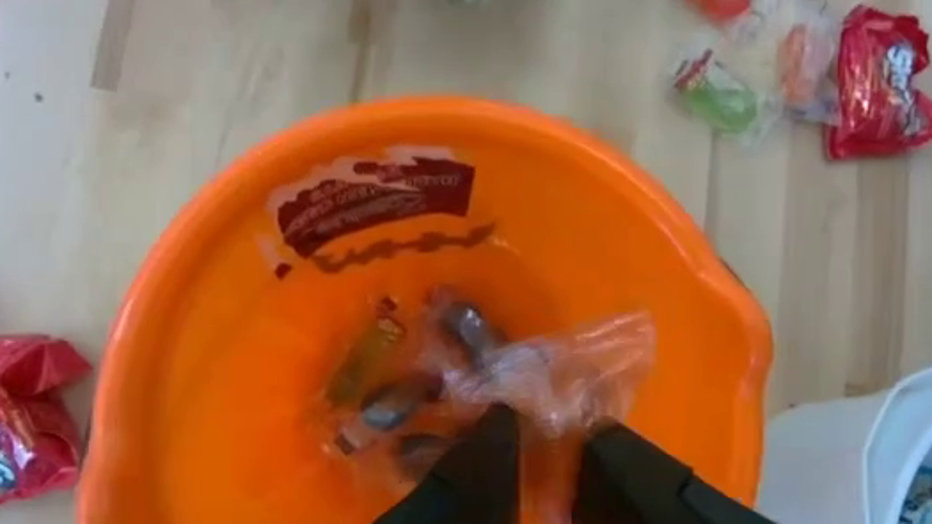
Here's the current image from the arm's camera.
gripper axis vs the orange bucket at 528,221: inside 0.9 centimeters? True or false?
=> false
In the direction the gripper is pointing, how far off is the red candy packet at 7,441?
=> 9.4 centimeters
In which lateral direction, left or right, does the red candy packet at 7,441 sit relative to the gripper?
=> left
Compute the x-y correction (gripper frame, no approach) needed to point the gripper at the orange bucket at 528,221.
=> 0.2 centimeters right / 2.2 centimeters up
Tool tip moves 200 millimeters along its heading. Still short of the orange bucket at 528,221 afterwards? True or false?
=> false
